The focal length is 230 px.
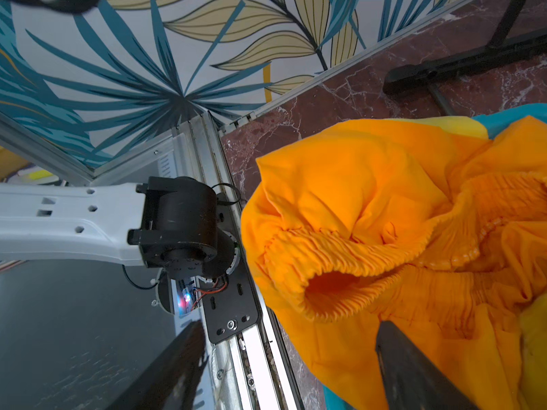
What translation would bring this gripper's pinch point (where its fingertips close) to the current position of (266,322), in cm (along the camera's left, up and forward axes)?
(1.5, -8.8, 19.7)

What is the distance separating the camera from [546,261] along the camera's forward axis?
146 mm

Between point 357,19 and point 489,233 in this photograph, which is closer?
point 489,233

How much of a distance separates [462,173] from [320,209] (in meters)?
0.16

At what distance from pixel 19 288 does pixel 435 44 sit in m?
0.85

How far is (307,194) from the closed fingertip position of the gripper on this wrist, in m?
0.08

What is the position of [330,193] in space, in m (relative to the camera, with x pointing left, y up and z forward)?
(-0.040, 0.007, 0.159)

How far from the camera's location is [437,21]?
1.377 ft

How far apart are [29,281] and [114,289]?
196mm

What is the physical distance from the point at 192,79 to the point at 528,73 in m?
0.56

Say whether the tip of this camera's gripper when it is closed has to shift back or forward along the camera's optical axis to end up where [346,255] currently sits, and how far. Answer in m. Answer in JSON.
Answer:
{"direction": "forward", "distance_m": 0.019}

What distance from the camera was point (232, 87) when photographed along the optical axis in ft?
1.61

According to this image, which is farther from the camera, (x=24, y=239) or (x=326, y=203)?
(x=24, y=239)

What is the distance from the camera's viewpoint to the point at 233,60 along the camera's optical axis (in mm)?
451

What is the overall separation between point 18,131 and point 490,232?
68.0cm

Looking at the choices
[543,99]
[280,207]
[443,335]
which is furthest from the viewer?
[543,99]

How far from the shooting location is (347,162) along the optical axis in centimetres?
16.7

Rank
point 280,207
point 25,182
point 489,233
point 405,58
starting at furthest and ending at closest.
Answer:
point 25,182, point 405,58, point 489,233, point 280,207

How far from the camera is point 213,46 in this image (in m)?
0.42

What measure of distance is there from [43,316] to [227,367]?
338 millimetres

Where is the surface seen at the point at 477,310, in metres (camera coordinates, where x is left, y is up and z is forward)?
(-0.145, -0.070, 0.154)

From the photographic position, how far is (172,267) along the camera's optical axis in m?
0.23

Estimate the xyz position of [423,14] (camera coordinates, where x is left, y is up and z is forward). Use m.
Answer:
(-0.343, 0.406, 0.497)

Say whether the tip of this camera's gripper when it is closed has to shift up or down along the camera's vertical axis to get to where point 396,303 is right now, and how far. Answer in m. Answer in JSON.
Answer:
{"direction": "down", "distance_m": 0.019}

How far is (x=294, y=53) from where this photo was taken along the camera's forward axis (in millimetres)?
476

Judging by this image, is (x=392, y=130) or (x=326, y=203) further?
(x=392, y=130)

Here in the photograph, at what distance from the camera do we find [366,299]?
127 millimetres
